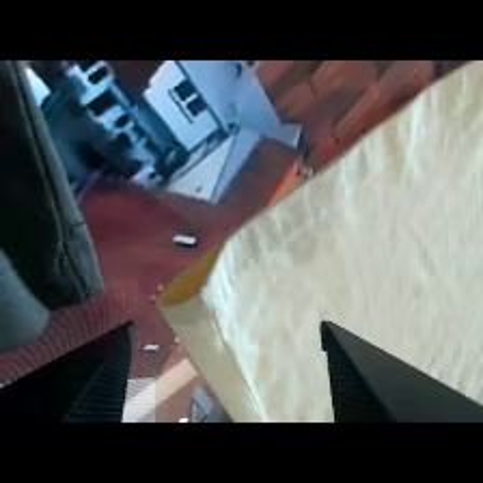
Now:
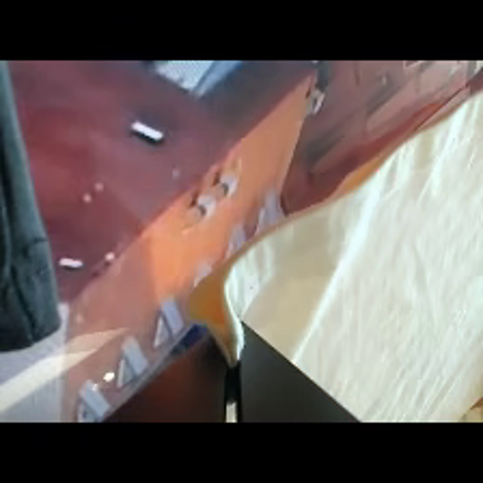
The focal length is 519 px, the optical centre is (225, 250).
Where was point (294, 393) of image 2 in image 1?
on the gripper
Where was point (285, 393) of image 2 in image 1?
on the gripper
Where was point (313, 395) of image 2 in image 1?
on the gripper
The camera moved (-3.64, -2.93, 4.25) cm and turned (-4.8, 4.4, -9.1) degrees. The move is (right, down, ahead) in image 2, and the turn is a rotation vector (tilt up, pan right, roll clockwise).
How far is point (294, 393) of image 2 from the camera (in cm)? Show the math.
Match in image 1: it moves with the camera, so can't triangulate
Depth by eye ≈ 11.1 cm
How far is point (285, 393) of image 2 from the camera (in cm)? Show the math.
Match in image 1: it moves with the camera, so can't triangulate
Depth by eye ≈ 11.1 cm
